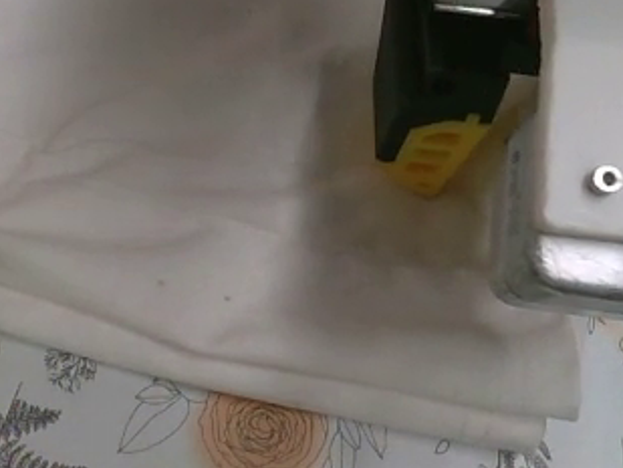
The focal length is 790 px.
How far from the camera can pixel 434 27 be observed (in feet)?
0.682

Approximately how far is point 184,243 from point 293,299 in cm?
4.1

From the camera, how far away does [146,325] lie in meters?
0.246

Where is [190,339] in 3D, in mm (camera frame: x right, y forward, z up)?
(-39, 246, -34)

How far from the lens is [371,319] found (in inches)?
9.97

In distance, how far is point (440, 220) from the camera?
0.258 m

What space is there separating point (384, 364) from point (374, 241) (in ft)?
0.131

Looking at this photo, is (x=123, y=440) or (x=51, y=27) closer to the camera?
(x=123, y=440)

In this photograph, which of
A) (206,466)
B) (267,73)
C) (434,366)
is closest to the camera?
(206,466)

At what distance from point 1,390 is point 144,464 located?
51mm

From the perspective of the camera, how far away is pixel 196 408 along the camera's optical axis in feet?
0.774

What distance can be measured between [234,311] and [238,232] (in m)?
0.029

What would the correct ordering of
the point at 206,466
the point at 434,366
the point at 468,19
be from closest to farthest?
the point at 468,19, the point at 206,466, the point at 434,366

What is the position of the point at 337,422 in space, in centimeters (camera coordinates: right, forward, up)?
(0.8, 24.0, -5.8)

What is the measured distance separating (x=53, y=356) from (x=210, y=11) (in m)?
0.150

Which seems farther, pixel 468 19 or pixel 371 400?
pixel 371 400

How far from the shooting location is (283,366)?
24.6 cm

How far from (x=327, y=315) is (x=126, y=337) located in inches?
2.56

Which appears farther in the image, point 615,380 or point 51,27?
point 51,27

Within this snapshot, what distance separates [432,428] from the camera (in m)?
0.242

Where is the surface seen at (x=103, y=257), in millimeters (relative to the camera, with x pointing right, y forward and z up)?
(-69, 256, -8)

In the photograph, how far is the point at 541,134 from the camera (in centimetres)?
16.4

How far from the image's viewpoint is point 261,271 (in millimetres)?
261
